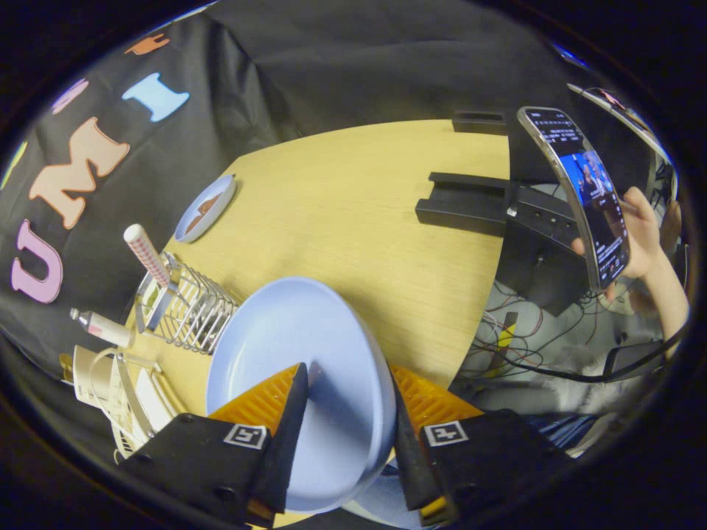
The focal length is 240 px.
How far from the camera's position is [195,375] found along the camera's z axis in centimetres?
23.8

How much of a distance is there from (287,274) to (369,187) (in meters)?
0.154

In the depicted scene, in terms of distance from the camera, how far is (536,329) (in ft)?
1.966

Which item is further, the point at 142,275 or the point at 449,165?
the point at 142,275

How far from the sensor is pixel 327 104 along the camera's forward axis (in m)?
0.757

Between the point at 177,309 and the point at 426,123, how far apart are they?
542mm

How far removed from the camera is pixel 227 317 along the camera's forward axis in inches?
9.14

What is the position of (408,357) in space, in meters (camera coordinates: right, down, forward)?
(0.042, 0.080, 0.167)

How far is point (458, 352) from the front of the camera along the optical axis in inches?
6.02

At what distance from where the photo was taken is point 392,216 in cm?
24.3

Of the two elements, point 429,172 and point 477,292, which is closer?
point 477,292

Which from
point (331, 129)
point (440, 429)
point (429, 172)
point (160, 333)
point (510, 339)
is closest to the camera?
point (440, 429)

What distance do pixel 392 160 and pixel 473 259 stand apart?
0.186m

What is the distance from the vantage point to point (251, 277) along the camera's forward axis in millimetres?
300

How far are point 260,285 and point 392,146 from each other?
27.7cm

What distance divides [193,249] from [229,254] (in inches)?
6.56

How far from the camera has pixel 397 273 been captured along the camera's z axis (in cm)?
20.9

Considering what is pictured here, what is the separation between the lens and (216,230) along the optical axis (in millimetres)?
415

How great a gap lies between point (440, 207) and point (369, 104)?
0.816 m

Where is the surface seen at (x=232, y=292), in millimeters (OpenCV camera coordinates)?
(-172, 44, 310)

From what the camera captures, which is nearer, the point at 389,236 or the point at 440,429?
the point at 440,429

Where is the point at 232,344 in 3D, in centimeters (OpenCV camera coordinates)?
(-11.7, 8.7, 20.0)

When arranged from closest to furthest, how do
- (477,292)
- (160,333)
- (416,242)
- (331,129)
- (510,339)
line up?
(477,292) < (416,242) < (160,333) < (510,339) < (331,129)
